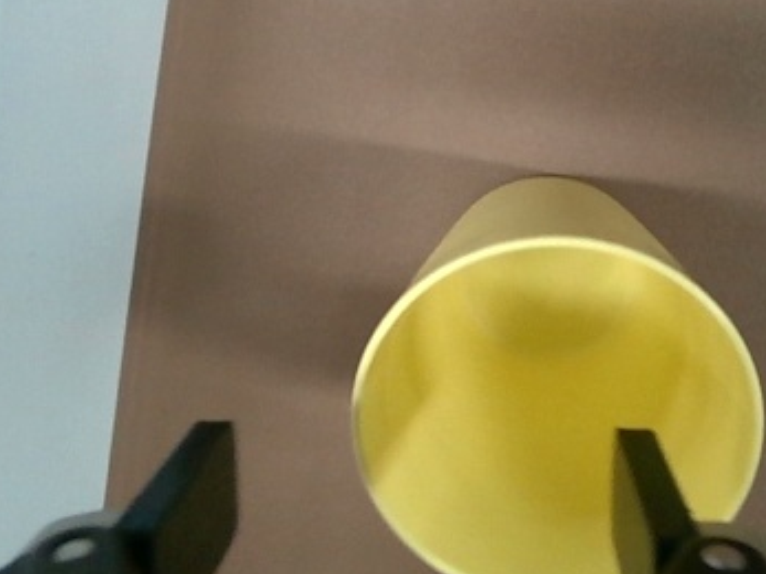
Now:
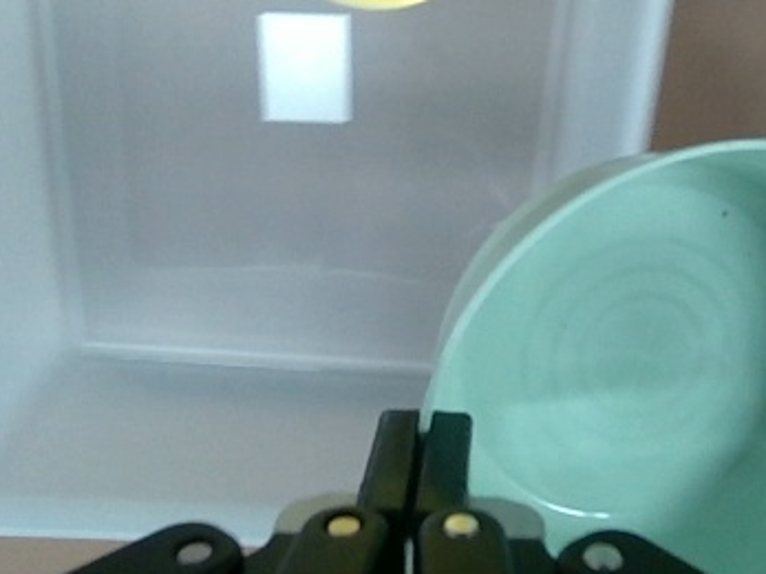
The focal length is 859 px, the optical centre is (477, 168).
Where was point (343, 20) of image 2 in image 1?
out of view
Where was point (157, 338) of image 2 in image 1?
out of view
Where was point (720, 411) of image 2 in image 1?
out of view
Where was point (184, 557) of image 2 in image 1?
on the gripper
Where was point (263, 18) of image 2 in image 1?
out of view
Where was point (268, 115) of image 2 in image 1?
out of view
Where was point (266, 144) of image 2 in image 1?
out of view
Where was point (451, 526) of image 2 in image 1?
on the gripper
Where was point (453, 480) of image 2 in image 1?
on the gripper
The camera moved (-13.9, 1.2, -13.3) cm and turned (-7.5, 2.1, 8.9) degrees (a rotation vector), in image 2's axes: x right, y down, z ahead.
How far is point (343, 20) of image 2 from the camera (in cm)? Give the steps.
Same point in image 1: out of view, so can't triangulate
Depth by eye ≈ 34.9 cm
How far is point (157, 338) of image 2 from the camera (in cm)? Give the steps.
Same point in image 1: out of view, so can't triangulate
Depth by eye ≈ 40.2 cm
